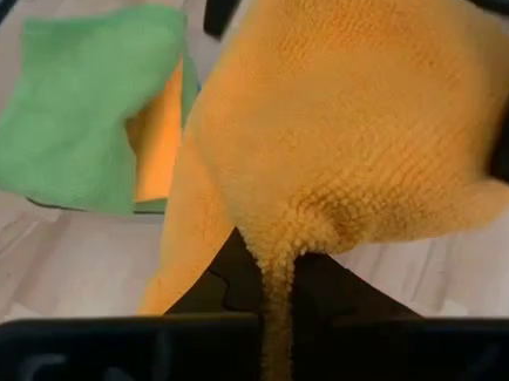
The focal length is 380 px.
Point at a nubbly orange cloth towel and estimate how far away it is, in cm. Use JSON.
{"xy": [368, 135], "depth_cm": 8.6}
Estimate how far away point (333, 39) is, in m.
0.100
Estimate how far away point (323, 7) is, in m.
0.102
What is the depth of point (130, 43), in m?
0.260
